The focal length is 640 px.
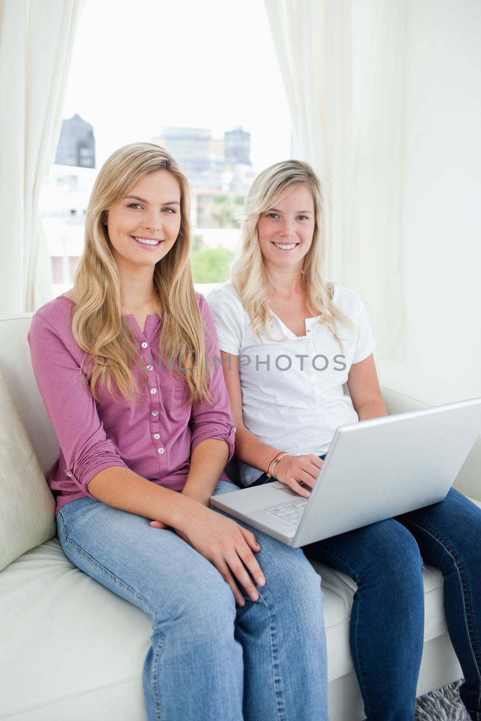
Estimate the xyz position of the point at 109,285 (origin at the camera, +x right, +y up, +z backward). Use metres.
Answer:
(-0.28, 0.16, -1.39)

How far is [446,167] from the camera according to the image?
106 inches

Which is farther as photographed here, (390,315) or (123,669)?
(390,315)

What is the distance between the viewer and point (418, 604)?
47.1 inches

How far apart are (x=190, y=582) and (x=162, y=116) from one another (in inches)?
97.8

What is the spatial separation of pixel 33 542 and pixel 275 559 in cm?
51

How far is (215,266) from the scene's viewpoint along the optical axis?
6.23 m

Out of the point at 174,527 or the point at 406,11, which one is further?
the point at 406,11

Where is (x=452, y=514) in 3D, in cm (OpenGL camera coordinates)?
(44, -32, -134)

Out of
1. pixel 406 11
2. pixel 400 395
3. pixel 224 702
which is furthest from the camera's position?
pixel 406 11

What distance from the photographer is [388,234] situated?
300 cm

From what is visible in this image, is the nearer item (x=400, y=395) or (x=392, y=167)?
(x=400, y=395)

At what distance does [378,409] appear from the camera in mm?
1719

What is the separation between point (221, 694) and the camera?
971 millimetres

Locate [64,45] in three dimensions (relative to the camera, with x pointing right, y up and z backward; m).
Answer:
(-0.60, 1.07, -2.18)

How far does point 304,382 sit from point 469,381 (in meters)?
1.34

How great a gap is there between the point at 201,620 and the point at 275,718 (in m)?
0.22

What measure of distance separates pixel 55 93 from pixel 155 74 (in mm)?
877

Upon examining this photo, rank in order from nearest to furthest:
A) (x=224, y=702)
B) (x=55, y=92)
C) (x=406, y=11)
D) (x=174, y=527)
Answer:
1. (x=224, y=702)
2. (x=174, y=527)
3. (x=55, y=92)
4. (x=406, y=11)

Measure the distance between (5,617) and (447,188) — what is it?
2.37m

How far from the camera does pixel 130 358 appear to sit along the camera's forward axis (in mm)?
1368

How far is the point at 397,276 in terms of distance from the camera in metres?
3.01

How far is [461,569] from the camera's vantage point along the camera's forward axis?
1.28m
